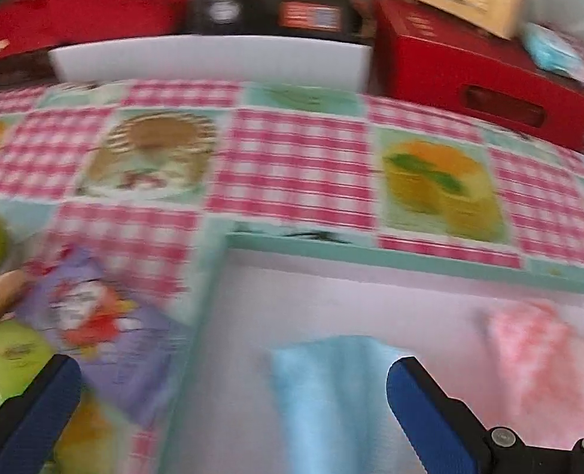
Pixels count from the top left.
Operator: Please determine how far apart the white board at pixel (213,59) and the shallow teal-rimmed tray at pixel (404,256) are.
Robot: 31.9 cm
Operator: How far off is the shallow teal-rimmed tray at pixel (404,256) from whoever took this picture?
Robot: 21.1 cm
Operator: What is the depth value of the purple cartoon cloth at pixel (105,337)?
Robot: 17.6 cm
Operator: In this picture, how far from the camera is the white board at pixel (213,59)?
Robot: 38.6 cm
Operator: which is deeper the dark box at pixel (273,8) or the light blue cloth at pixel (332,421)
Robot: the dark box
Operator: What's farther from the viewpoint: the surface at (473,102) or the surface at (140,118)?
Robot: the surface at (473,102)
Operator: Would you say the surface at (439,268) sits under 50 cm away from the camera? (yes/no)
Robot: yes
